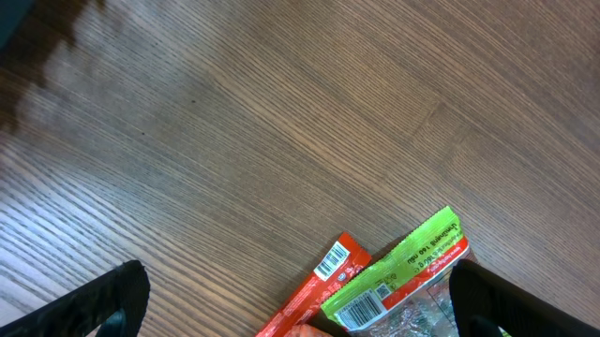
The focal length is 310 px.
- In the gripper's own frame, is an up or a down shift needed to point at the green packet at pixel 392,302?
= down
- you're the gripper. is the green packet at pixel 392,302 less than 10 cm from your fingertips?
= No.
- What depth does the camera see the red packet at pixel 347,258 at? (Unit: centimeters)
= 26.3
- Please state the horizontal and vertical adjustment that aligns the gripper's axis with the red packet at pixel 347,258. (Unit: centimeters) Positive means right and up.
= [+4.0, -11.3]
